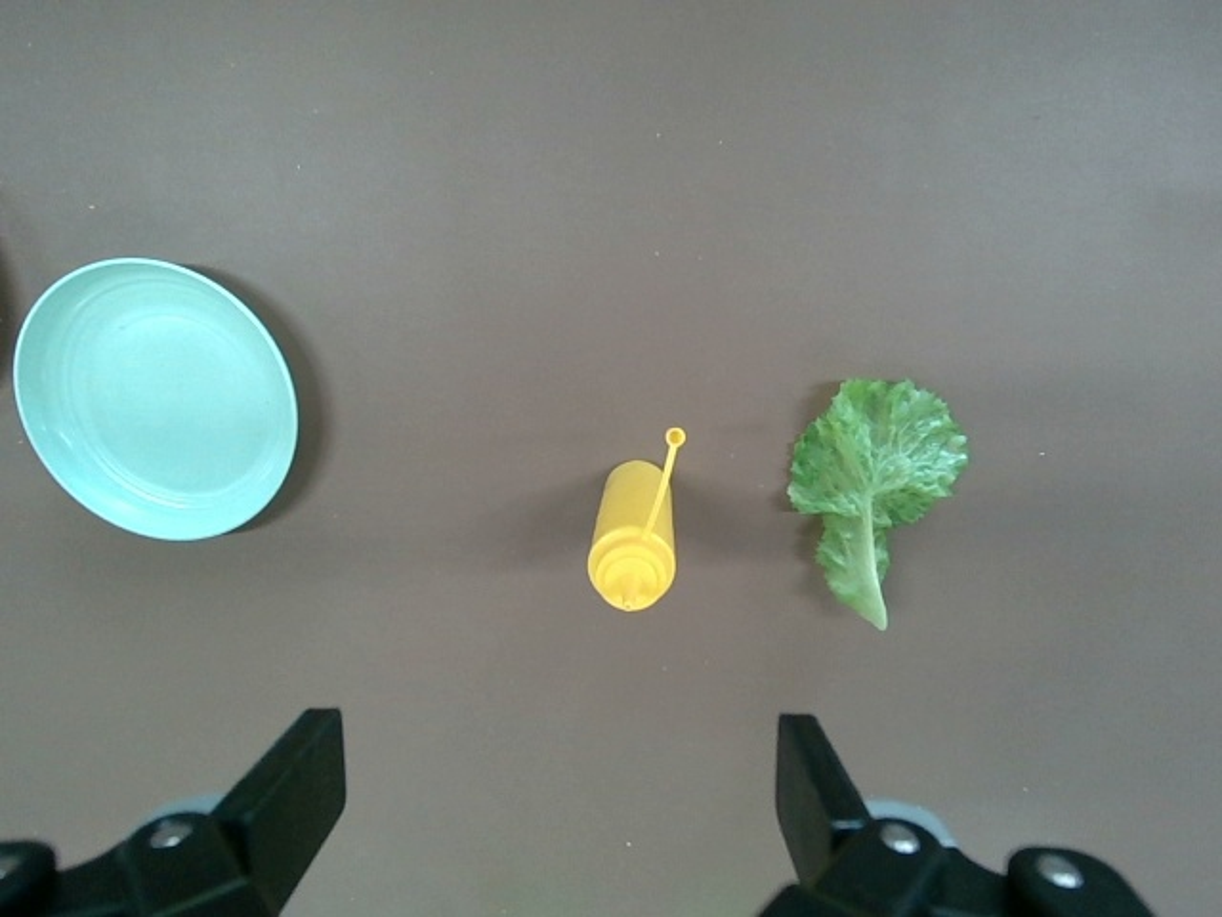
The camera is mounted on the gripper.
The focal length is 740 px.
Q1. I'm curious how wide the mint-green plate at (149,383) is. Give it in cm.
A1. ~20.0 centimeters

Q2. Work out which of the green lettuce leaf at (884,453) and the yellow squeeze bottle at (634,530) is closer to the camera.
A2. The yellow squeeze bottle

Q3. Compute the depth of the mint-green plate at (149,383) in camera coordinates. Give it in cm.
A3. ~52.6 centimeters

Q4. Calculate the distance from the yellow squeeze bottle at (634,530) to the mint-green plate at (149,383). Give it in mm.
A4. ~379 millimeters

